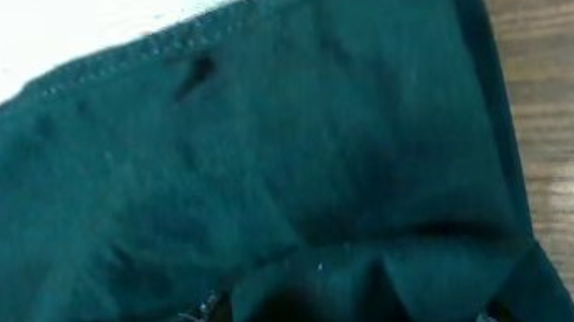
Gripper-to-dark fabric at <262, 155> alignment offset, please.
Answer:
23 millimeters to the left and 10 millimeters up.
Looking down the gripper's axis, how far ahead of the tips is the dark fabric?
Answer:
41 millimeters.
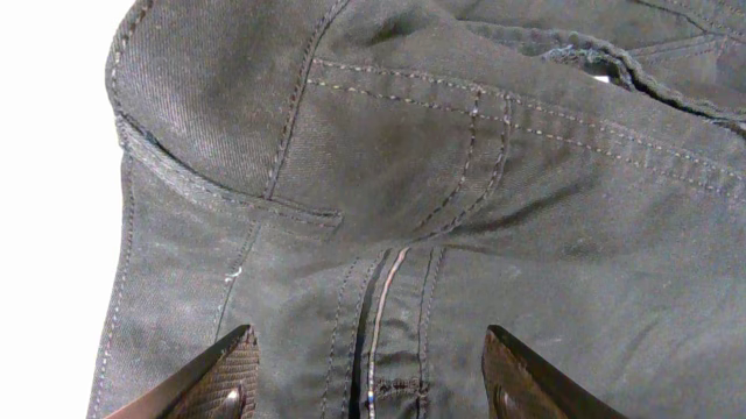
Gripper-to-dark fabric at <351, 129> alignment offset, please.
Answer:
8 millimeters to the left and 36 millimeters up.
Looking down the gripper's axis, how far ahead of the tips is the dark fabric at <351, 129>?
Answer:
74 millimeters.
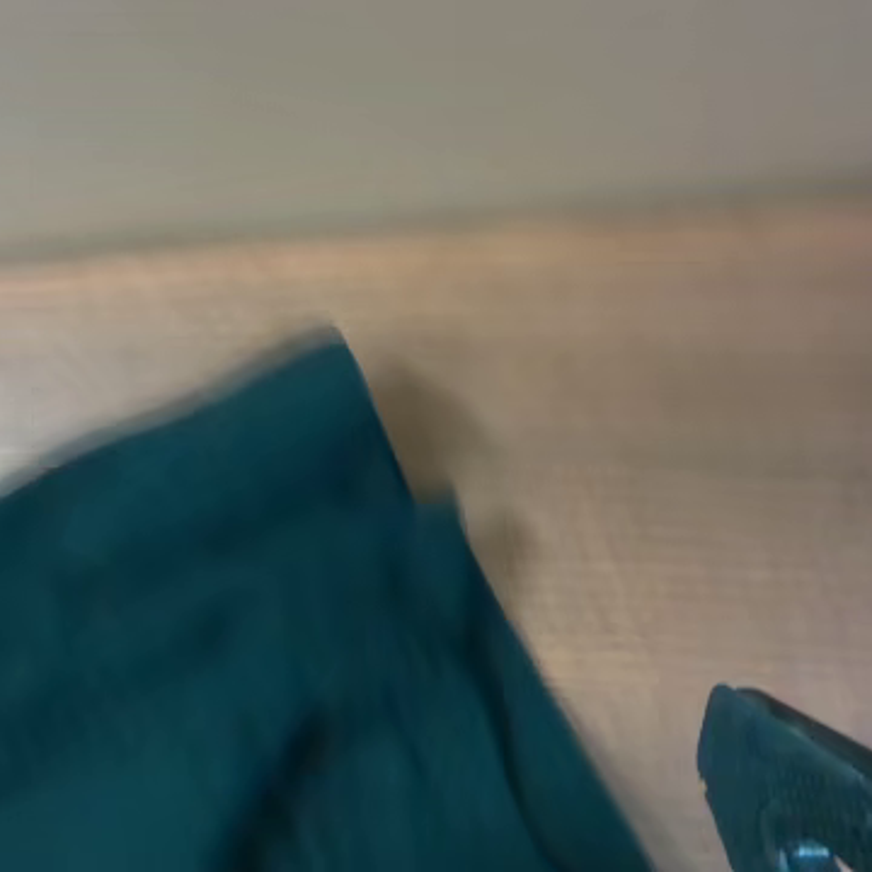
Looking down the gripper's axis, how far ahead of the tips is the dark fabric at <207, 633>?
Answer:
138 millimeters.
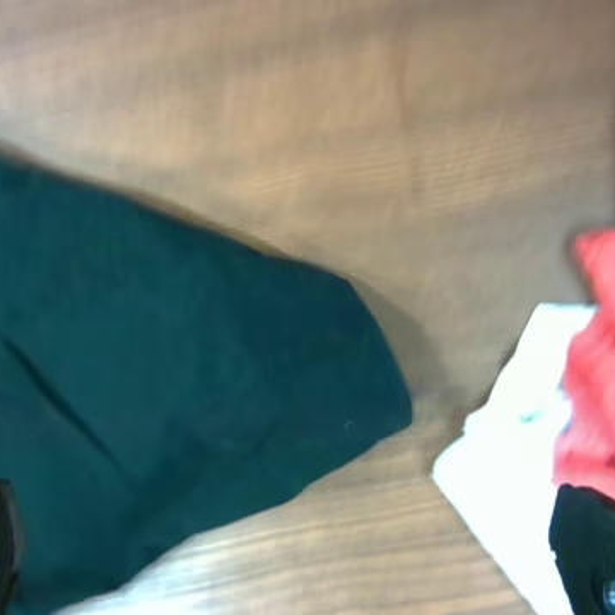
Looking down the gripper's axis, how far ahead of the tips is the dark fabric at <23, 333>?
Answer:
196 millimeters.
